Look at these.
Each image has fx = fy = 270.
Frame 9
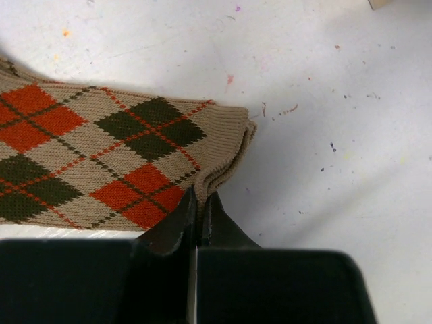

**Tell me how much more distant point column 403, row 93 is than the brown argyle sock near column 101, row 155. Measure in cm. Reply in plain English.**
3.2 centimeters more distance.

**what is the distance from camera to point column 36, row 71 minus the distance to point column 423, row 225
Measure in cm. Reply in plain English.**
Just about -4.5 centimeters.

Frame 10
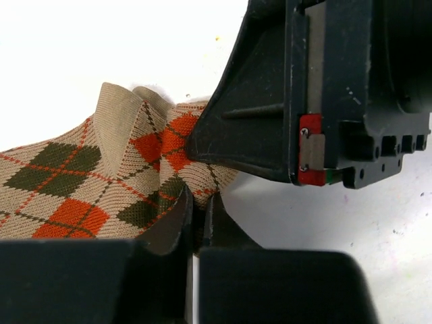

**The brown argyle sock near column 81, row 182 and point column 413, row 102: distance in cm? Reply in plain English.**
Just about 16.5 centimeters.

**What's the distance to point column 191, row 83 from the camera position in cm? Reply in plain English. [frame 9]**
That's 15.4 centimeters.

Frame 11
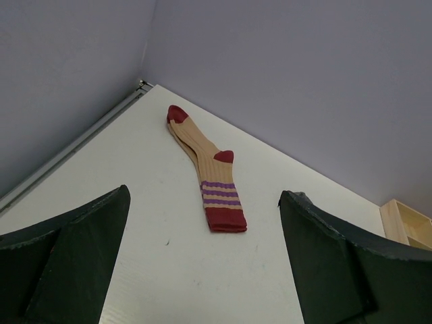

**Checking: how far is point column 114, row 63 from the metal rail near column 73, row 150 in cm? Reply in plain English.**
Estimated: 19.5 centimeters.

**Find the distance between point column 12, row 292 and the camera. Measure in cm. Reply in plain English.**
It's 6.5 centimeters away.

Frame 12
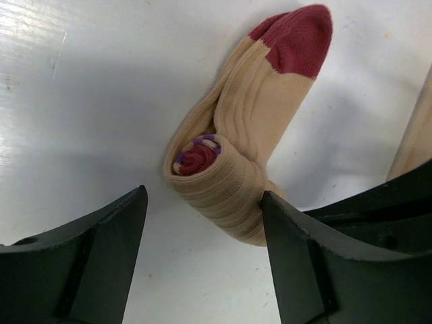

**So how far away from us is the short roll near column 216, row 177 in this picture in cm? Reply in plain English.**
About 14.6 centimeters.

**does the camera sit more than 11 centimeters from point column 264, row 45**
Yep.

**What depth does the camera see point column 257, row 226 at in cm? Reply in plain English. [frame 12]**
Somewhere near 16.0 centimeters.

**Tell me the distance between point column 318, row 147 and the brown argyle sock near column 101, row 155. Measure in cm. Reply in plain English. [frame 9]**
Best guess: 13.1 centimeters.

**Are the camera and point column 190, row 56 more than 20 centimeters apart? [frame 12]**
Nope.

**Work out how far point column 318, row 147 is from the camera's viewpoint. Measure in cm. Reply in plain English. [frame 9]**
16.9 centimeters from the camera.

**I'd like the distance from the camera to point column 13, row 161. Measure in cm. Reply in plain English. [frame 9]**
Depth: 13.6 centimeters.

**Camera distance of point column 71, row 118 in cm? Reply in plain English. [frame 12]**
13.7 centimeters from the camera.

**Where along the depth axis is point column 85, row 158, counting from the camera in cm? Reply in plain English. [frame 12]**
Depth: 14.7 centimeters.

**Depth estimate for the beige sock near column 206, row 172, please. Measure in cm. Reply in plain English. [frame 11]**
The camera is 54.4 centimeters from the beige sock near column 206, row 172.

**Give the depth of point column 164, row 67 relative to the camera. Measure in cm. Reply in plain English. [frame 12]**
Roughly 15.3 centimeters.

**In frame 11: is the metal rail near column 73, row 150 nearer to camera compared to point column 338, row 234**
Nope.

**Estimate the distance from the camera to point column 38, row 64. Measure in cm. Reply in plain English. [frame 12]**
Approximately 12.4 centimeters.

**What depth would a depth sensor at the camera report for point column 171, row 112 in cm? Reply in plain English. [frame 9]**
Depth: 15.0 centimeters.

